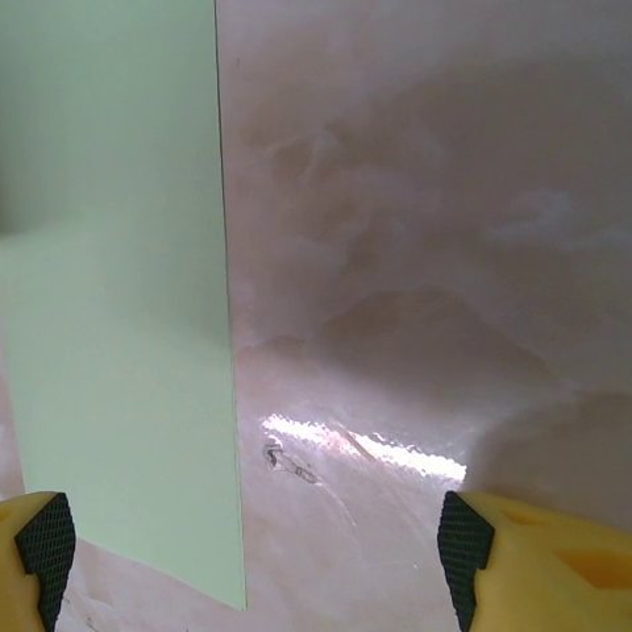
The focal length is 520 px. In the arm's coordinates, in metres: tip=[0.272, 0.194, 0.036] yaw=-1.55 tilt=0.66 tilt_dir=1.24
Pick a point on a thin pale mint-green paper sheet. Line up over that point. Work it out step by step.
Thin pale mint-green paper sheet: at (91, 102)
Going straight down, the gripper lands at: (328, 457)
Gap right in the image: about -0.068 m
Gap up in the image: about 0.080 m
Image right, in the arm's axes = (cos(yaw), sin(yaw)) = (cos(-1.55), sin(-1.55)) = (0.021, -1.000)
Image up, in the arm's axes = (-sin(yaw), cos(yaw)) = (1.000, 0.021)
Move = gap right * image right + gap up * image up = -0.068 * (0.021, -1.000) + 0.080 * (1.000, 0.021) = (0.079, 0.070) m
Goal = tip + move = (0.272, 0.194) + (0.079, 0.070) = (0.351, 0.264) m
Length of the move = sqrt(0.079^2 + 0.070^2) = 0.106 m
Already lined up (within 0.02 m)? 0.106 >= 0.02, so no
